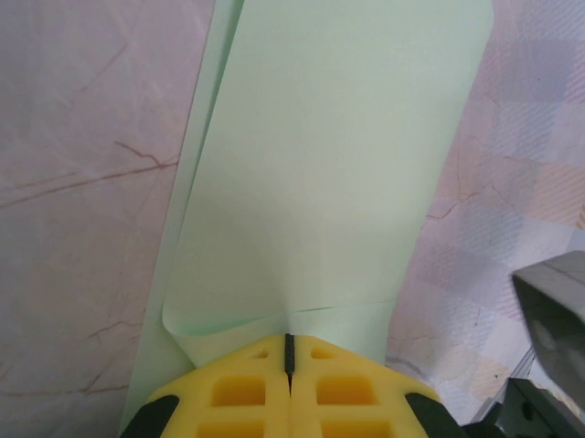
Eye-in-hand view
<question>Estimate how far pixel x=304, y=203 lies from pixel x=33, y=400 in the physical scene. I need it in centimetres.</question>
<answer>6.1 cm</answer>
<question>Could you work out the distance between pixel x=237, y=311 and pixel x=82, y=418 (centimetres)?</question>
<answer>3.3 cm</answer>
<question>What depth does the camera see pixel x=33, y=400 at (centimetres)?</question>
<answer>5.4 cm</answer>
